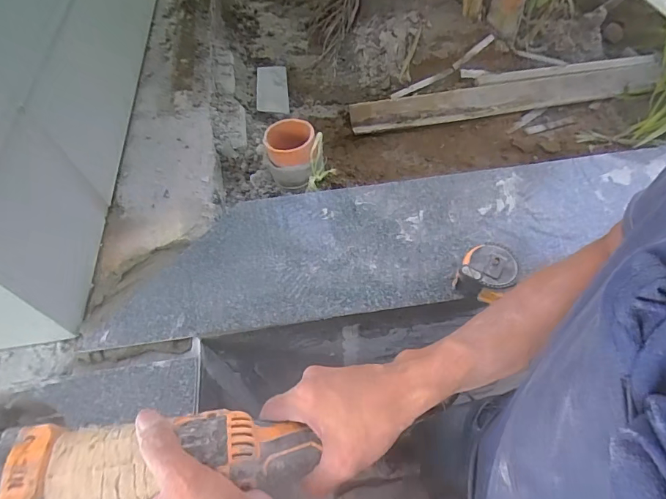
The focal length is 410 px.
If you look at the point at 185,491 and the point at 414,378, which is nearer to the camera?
the point at 185,491

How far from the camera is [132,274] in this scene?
57.8 cm

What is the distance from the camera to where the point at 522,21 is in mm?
898

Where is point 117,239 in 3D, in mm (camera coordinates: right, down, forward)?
(-340, -16, 643)

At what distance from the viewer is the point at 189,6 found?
109.0 cm

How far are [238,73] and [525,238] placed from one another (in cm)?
81.6

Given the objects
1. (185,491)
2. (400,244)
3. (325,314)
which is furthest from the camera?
(400,244)

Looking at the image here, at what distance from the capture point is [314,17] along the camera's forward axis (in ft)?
3.79

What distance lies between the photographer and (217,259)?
572mm

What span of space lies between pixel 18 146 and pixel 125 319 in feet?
1.11

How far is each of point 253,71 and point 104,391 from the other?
85.4cm

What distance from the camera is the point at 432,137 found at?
33.04 inches

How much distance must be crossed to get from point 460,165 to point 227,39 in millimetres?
718

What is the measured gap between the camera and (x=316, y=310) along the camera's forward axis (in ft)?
1.71

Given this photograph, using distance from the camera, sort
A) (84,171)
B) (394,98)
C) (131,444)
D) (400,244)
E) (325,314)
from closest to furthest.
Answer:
(131,444) < (325,314) < (400,244) < (84,171) < (394,98)

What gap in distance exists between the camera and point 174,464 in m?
0.29

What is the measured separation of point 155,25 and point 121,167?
0.50 m

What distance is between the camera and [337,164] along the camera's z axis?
807 millimetres

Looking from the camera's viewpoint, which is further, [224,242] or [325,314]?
[224,242]

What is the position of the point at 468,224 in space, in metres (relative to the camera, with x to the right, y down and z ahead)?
(0.195, -0.036, 0.586)

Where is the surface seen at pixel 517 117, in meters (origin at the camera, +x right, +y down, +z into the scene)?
(0.388, -0.278, 0.857)

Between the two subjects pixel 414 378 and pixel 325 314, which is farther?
pixel 325 314

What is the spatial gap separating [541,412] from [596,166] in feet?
1.90
